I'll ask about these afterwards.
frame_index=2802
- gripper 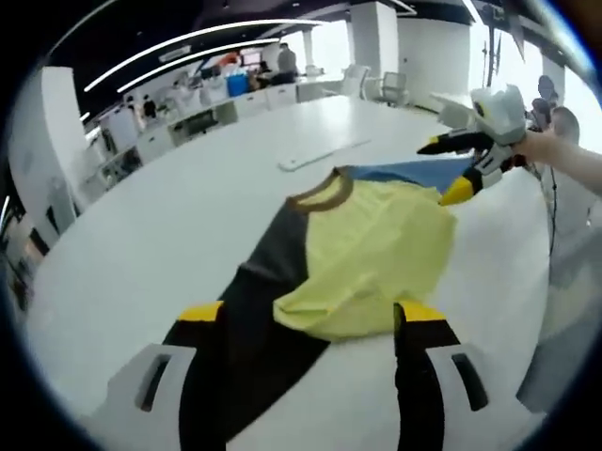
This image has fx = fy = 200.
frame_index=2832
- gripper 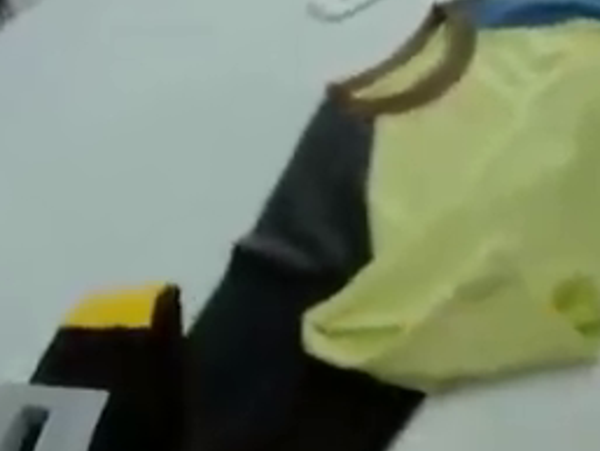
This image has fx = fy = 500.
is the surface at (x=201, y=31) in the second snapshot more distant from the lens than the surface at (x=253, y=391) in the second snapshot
Yep.
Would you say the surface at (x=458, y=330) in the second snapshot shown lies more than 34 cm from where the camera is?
Nope.
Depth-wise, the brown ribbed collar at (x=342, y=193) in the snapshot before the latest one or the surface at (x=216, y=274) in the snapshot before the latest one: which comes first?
The surface at (x=216, y=274) in the snapshot before the latest one.
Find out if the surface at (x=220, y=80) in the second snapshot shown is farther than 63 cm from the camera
Nope.
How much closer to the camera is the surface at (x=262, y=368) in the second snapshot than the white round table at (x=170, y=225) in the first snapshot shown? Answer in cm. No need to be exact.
6 cm.
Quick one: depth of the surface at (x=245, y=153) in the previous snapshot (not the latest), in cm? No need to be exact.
52 cm.
